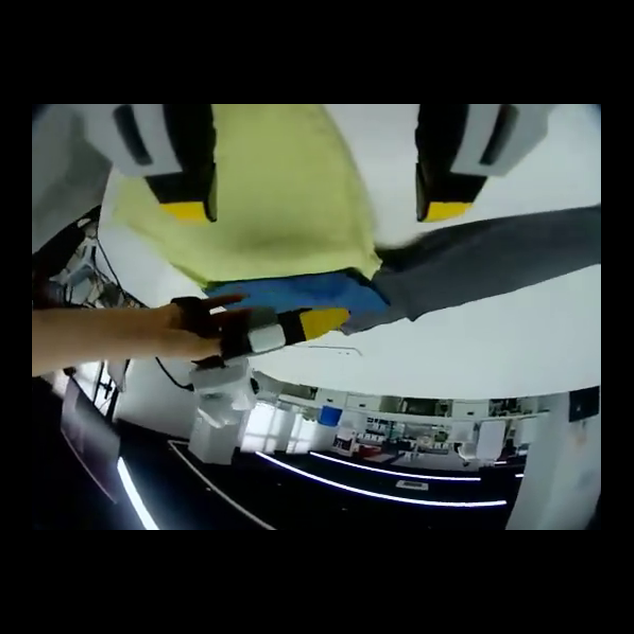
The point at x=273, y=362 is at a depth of 87.8 centimetres.
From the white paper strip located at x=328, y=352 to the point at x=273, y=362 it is 37.1 centimetres.
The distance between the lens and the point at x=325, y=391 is 257.7 centimetres.
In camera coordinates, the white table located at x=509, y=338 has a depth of 29.8 centimetres.
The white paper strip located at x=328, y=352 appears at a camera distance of 58.2 centimetres.
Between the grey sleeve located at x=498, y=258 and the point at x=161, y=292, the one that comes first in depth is the grey sleeve located at x=498, y=258.
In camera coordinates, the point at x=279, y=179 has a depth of 17.2 centimetres.
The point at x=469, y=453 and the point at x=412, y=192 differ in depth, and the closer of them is the point at x=412, y=192.
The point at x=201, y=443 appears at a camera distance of 360.9 centimetres.
